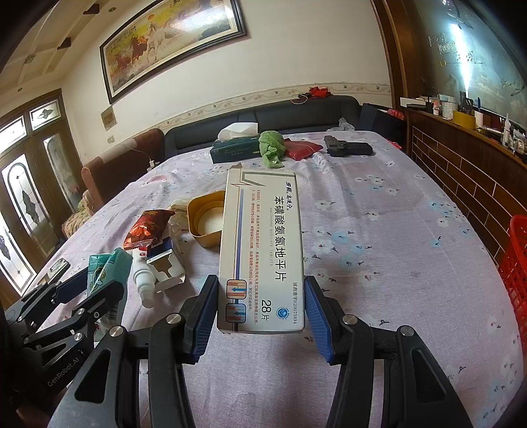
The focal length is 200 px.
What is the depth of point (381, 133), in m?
1.040
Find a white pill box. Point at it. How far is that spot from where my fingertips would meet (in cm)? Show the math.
Where the fingertips would meet: pixel (261, 283), depth ≈ 12.9 cm
White pill box: pixel (262, 250), depth ≈ 12.2 cm
Forward = object depth − fingertip depth = 12.2 − 12.9 = -0.7 cm
Right of the fingertips ≈ 0.0 cm
Down from the fingertips ≈ -2.3 cm
Straight-line distance = √(forward² + right² + down²) = √((-0.7)² + 0.0² + (-2.3)²) = 2.4 cm
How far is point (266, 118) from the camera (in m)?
1.416
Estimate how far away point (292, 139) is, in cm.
63.0
